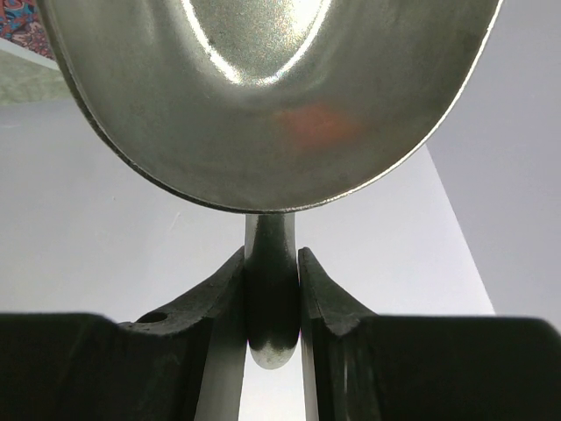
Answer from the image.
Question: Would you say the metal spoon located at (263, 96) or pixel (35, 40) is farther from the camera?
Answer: Pixel (35, 40)

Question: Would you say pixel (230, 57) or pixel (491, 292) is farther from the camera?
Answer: Pixel (491, 292)

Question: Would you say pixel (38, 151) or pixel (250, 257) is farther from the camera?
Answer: Pixel (38, 151)

